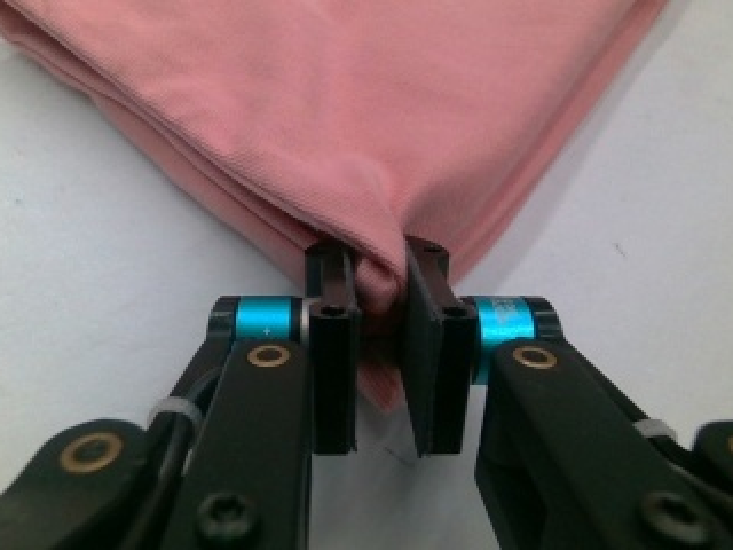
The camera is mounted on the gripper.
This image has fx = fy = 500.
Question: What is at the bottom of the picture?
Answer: a black robotic gripper

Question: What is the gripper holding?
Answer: a corner of pink fabric

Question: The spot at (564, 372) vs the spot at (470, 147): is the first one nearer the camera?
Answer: yes

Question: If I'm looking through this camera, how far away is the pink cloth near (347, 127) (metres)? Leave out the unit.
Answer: 0.116

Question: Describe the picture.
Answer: A black gripper with bright blue parts pinches the corner of a folded pink cloth lying on a white surface.

